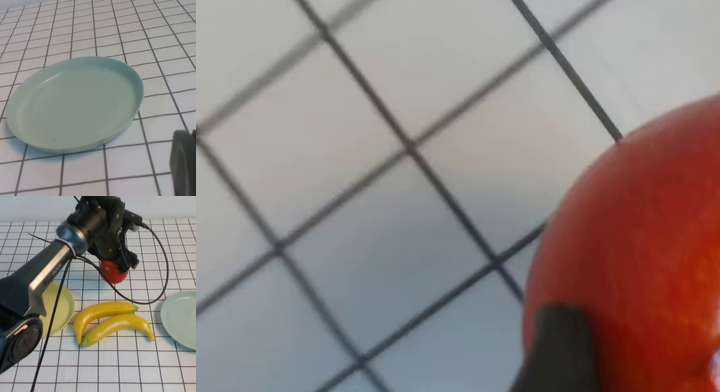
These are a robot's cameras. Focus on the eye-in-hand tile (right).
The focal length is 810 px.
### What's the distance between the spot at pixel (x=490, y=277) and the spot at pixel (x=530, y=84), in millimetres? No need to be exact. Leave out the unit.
57

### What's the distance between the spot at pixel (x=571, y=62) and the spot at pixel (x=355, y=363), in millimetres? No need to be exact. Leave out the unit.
108

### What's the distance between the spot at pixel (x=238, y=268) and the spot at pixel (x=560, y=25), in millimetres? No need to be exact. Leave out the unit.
119

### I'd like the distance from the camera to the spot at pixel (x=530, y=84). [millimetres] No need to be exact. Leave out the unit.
230

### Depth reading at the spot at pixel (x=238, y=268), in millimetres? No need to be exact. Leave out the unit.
249

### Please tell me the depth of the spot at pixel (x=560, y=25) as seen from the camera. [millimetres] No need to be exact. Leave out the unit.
228

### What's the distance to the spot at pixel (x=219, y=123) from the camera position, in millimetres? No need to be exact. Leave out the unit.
248

